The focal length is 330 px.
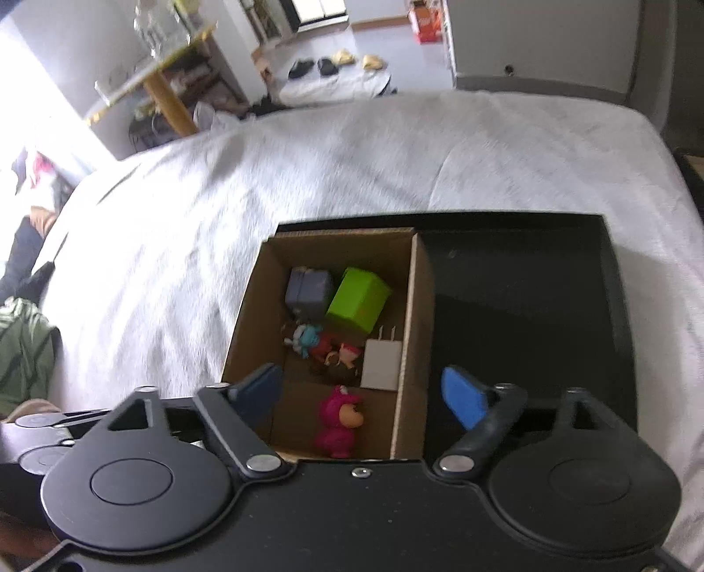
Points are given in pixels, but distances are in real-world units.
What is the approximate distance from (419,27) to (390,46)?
0.24 metres

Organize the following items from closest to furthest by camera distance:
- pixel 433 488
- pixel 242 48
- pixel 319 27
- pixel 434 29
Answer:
pixel 433 488 → pixel 242 48 → pixel 434 29 → pixel 319 27

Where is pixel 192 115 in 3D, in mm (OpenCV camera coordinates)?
(-711, -744, 1109)

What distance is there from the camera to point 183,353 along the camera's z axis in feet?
1.28

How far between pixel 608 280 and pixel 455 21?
1.33 metres

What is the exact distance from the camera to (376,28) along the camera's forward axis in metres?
1.92

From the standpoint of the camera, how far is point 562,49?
3.036 ft

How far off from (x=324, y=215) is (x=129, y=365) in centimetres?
38.7

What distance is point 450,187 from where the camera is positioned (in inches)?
16.47

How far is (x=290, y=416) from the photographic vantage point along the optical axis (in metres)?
0.30

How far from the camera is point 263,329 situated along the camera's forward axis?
11.85 inches

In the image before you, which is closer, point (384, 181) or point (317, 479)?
point (317, 479)

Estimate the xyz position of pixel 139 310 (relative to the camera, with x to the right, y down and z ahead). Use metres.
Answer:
(-0.376, 0.032, 0.463)

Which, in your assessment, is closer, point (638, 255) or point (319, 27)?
point (638, 255)

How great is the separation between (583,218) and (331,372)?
1.041 feet

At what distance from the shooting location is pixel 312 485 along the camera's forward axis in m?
0.05

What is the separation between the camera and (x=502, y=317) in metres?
0.31

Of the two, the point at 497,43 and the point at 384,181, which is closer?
the point at 384,181

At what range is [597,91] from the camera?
1.02 meters

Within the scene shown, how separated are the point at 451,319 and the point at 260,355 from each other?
7.48 inches

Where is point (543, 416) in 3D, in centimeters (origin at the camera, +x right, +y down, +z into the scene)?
(5.0, 3.4, 7.5)

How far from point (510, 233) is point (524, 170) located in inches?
5.17

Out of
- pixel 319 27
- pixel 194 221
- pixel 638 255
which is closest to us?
pixel 638 255
